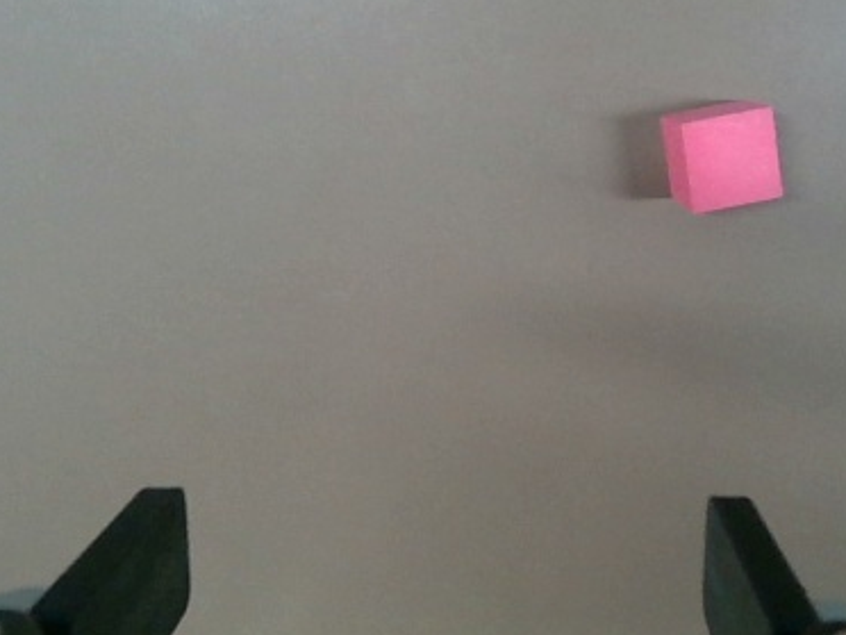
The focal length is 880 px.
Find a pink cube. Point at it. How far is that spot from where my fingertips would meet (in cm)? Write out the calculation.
Where the fingertips would meet: at (447, 545), depth ≈ 16.4 cm
Pink cube: at (719, 146), depth ≈ 56.0 cm
Forward = object depth − fingertip depth = 56.0 − 16.4 = 39.6 cm
Right of the fingertips ≈ 14.8 cm
Down from the fingertips ≈ -10.4 cm
Distance = √(forward² + right² + down²) = √(39.6² + 14.8² + (-10.4)²) = 43.5 cm
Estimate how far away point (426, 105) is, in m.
0.609
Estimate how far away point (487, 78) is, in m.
0.607
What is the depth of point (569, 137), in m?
0.616
